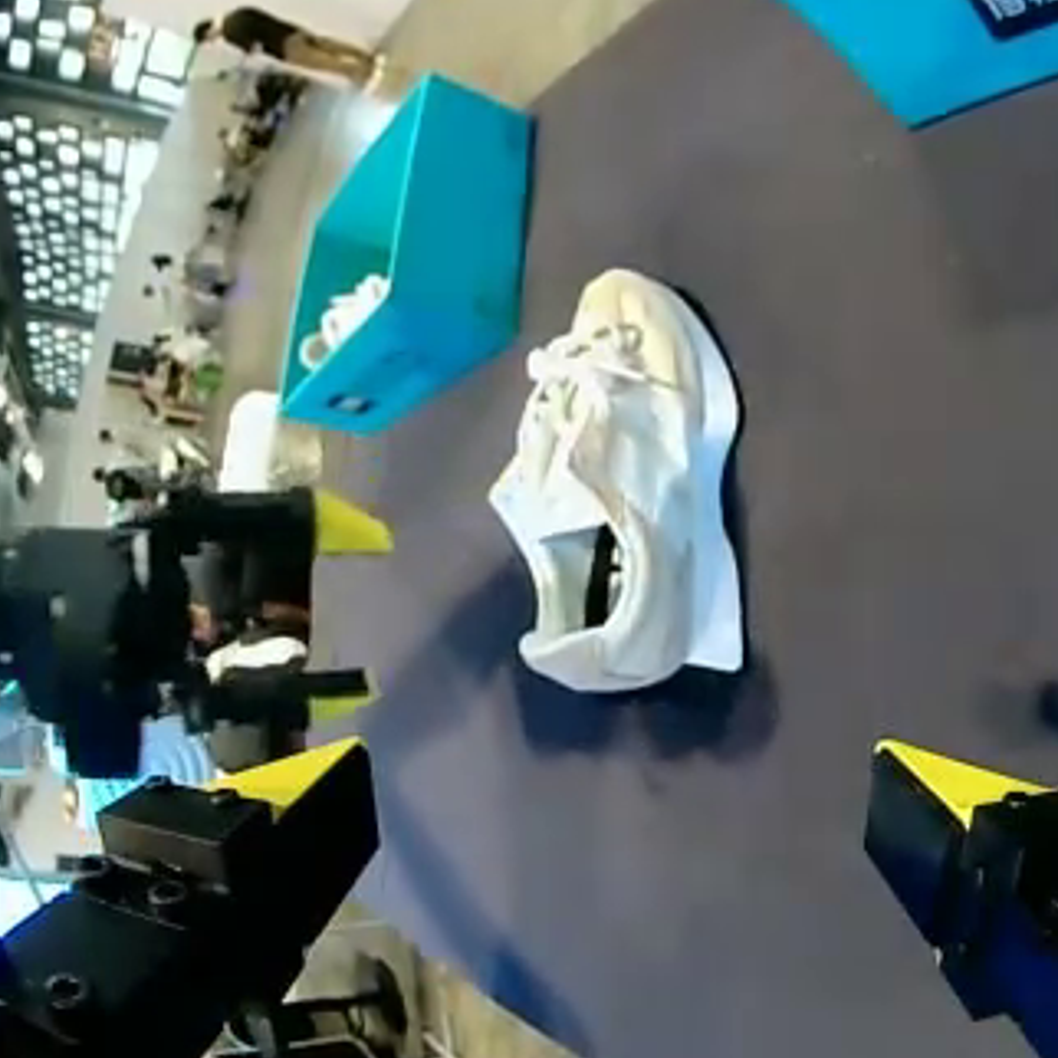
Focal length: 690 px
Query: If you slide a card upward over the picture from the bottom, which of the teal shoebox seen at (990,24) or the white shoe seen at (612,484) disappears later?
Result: the teal shoebox
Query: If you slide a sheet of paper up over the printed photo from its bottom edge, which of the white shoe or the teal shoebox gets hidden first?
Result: the white shoe
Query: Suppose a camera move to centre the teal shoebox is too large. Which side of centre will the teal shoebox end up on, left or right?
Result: left
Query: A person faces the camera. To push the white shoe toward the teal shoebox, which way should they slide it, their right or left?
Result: left
